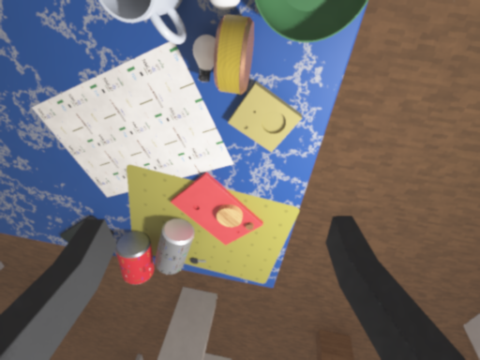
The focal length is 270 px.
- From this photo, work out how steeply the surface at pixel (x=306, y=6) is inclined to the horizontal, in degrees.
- 1 deg
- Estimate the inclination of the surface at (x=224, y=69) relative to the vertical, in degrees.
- 82 deg
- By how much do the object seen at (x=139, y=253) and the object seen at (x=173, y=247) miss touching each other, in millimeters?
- 11 millimeters
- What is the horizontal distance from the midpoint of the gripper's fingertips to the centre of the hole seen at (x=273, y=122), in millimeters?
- 85 millimeters
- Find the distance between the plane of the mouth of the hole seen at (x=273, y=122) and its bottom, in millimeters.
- 6 millimeters
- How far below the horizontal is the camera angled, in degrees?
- 52 deg
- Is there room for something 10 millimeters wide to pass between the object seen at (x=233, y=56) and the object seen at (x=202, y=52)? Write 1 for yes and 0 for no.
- 0
